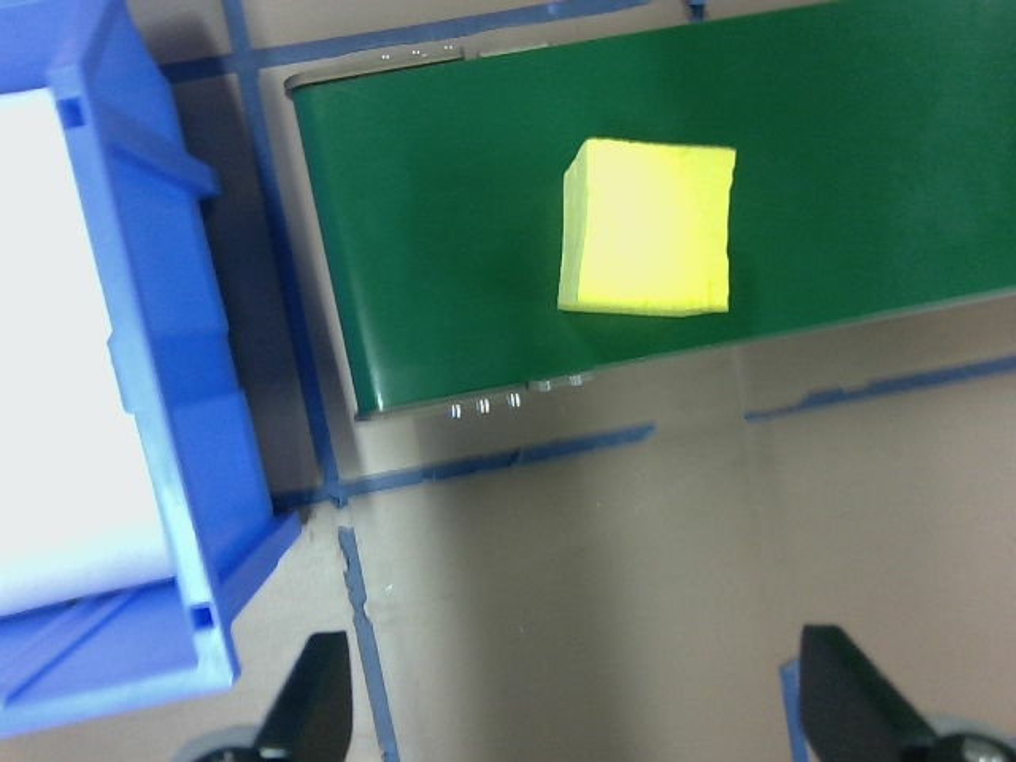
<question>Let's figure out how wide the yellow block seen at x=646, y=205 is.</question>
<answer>2.7 inches</answer>
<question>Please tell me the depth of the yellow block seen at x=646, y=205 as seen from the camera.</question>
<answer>11.8 inches</answer>
